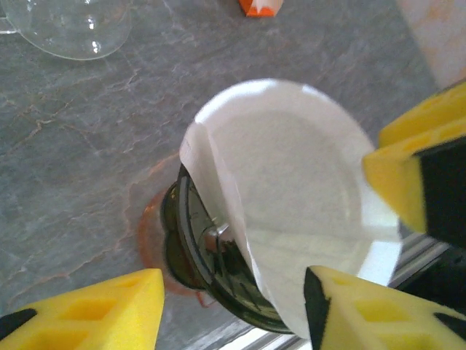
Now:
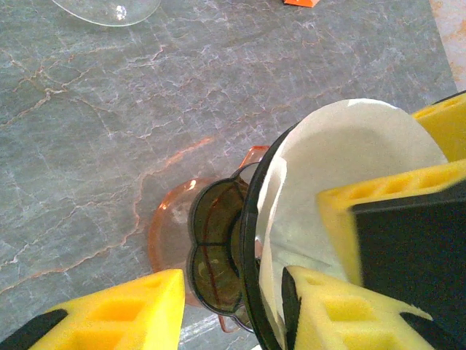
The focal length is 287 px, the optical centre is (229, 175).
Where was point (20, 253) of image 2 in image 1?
[26, 263]
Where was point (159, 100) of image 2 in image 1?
[138, 117]
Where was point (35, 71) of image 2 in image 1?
[26, 106]
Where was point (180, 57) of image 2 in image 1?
[154, 78]
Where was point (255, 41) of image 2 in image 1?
[223, 54]
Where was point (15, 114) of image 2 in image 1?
[12, 145]
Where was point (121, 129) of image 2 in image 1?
[106, 147]
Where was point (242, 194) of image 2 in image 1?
hidden
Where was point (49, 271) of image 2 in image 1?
[54, 276]
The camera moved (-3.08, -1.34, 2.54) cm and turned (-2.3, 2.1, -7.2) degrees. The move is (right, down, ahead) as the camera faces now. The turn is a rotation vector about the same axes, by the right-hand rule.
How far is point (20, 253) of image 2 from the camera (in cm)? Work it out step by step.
Match in image 1: (26, 263)
Lens distortion: small
Without the rotation = (26, 263) rotated by (2.3, -2.1, 7.2) degrees = (3, 226)
Parallax in y = 226 - 253 = -27 px
Pixels from centre = 226 - 175 = 51 px
Depth = (focal length × move down - pixels from centre × move ahead) / parallax = (287 × (-1.34) - 51 × 2.54) / (-27) = (-384.58 - 129.54) / (-27) = -514.12 / (-27) = 19.0 cm
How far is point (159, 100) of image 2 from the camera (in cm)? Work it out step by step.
Match in image 1: (138, 117)
Lens distortion: small
Without the rotation = (138, 117) rotated by (2.3, -2.1, 7.2) degrees = (134, 92)
Parallax in x = 134 - 159 = -25 px
Pixels from centre = 134 - 229 = -95 px
Depth = (focal length × move right - pixels from centre × move ahead) / parallax = (287 × (-3.08) - (-95) × 2.54) / (-25) = (-883.96 - (-241.3)) / (-25) = -642.66 / (-25) = 25.7 cm
